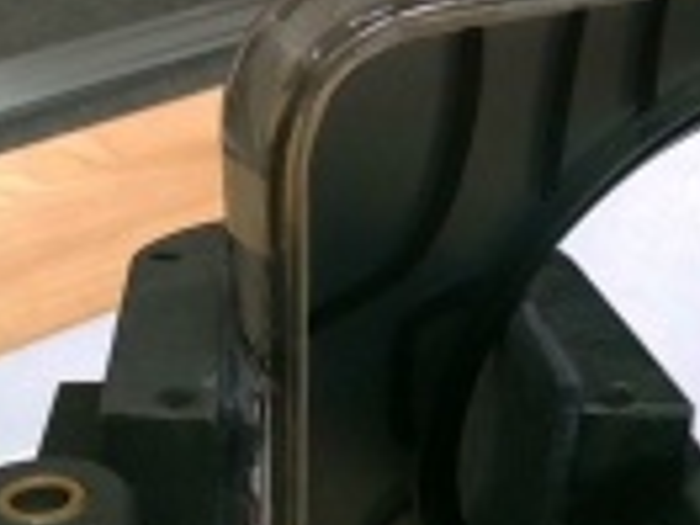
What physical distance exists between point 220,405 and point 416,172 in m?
0.02

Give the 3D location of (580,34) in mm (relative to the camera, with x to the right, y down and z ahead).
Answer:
(13, -13, 71)

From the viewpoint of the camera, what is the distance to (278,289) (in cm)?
7.4

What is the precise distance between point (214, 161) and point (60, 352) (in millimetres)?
134

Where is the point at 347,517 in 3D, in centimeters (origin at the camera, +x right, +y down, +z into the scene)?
(0.0, 1.8, 8.2)

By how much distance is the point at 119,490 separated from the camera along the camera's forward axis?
0.07m

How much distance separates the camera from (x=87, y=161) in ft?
1.57

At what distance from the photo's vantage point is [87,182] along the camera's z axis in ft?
1.55

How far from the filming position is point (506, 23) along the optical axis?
0.07 meters

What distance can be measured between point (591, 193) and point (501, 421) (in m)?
0.02

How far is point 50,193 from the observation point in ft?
1.52

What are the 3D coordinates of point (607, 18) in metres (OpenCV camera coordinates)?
(0.015, -0.014, 0.071)

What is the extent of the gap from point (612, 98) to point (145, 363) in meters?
0.04

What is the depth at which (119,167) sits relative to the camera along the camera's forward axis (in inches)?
18.99

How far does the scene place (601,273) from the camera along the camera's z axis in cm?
8.5

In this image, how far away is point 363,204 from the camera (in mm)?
72
